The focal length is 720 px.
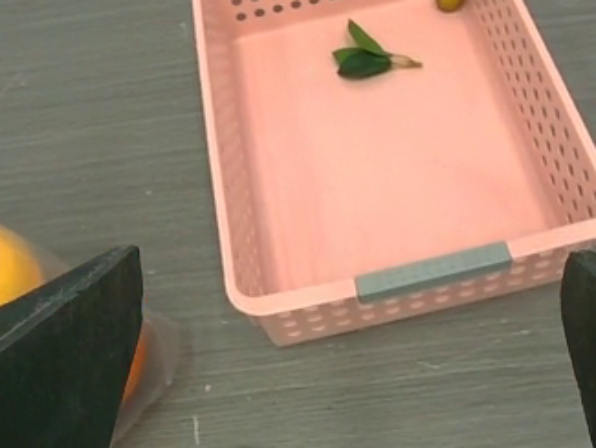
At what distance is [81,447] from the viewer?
12.5 centimetres

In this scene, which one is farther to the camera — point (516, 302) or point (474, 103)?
point (474, 103)

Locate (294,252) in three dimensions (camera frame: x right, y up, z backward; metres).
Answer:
(-0.001, -0.018, -0.473)

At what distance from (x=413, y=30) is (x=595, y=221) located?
253 millimetres

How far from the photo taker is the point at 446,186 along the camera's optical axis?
0.478 m

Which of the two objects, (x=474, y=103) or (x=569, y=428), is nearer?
(x=569, y=428)

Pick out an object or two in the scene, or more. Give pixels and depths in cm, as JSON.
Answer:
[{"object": "leaf sprig", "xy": [365, 57], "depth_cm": 54.0}]

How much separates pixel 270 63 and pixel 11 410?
1.586 ft

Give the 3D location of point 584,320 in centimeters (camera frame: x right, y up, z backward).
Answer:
(5.4, -1.8, -13.3)

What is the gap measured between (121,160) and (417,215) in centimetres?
22.1

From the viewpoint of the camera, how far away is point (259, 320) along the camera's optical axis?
0.386 m

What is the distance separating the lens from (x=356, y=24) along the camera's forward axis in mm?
559

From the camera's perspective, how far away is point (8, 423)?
9.9 cm

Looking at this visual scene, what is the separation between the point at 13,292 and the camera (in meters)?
0.365

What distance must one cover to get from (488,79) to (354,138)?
0.358ft

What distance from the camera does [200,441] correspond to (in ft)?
1.389

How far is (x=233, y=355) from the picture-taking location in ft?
1.465

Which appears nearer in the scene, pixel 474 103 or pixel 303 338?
pixel 303 338
